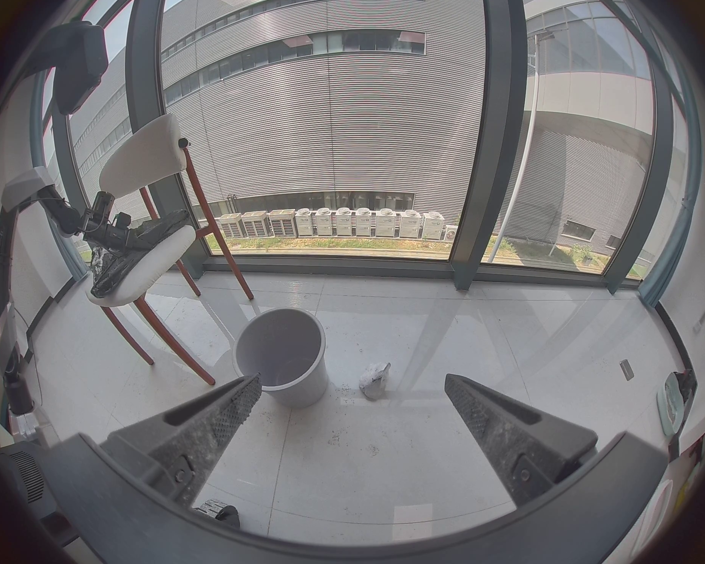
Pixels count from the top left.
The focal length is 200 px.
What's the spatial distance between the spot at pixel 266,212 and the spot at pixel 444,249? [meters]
~0.873m
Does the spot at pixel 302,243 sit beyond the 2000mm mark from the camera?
No.
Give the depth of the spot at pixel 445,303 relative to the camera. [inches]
Depth: 30.8in.
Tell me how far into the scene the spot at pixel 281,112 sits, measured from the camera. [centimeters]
57.4cm.
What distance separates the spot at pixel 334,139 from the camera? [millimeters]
I'd say 639mm.
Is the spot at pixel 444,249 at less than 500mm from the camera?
No.
